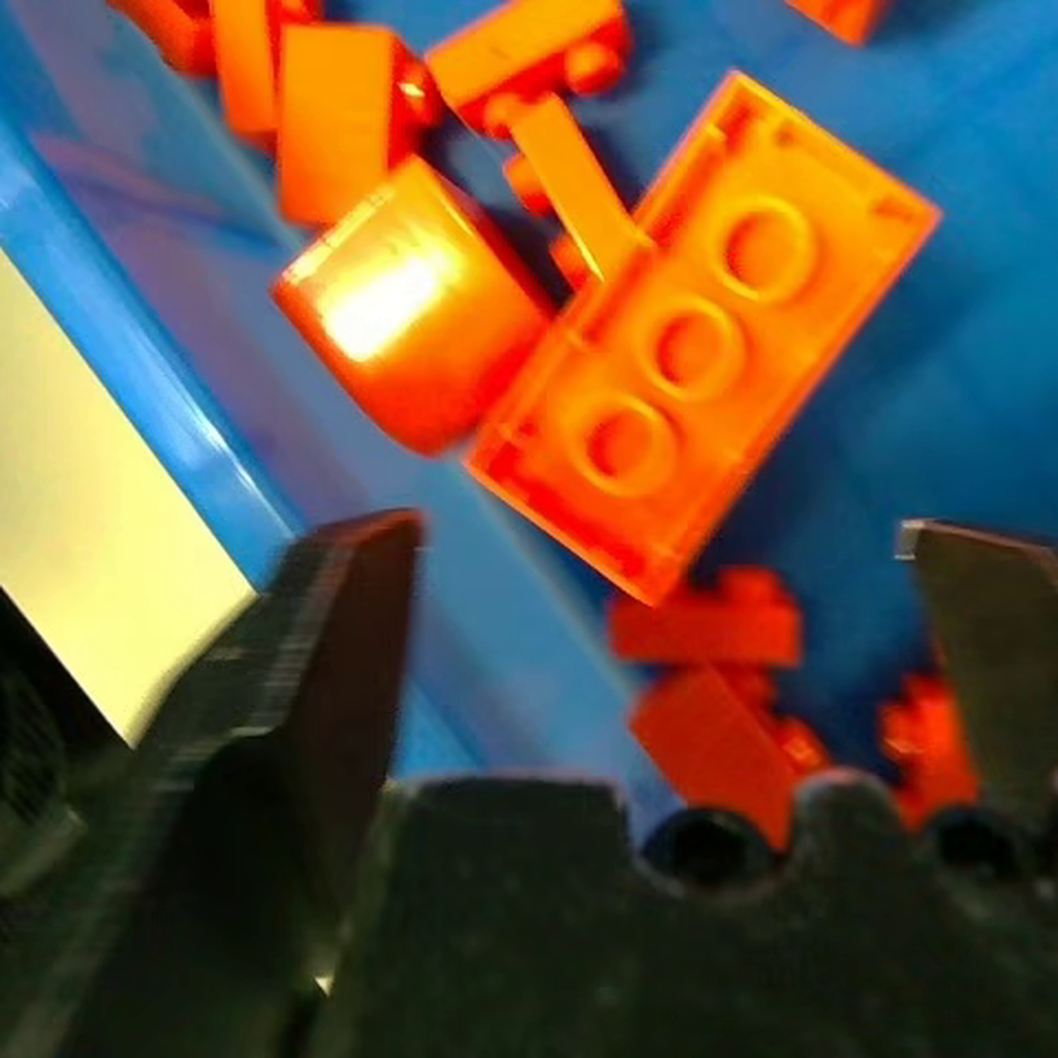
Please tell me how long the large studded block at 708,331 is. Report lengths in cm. 5.9
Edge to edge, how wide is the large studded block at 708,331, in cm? 3.0
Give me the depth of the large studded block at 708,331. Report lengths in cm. 11.1
